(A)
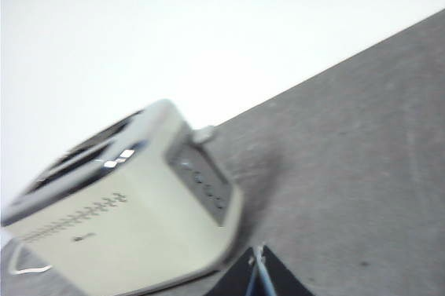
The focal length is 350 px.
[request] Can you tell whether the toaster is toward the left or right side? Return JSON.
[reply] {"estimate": "left"}
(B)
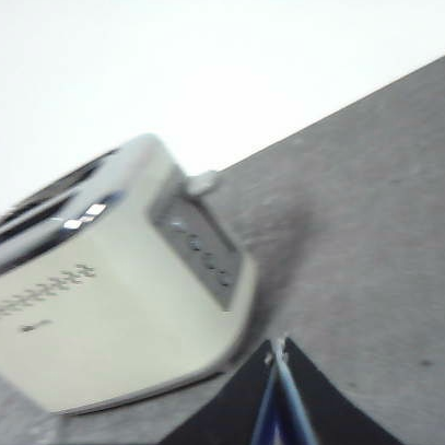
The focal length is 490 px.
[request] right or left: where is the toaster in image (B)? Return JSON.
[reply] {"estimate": "left"}
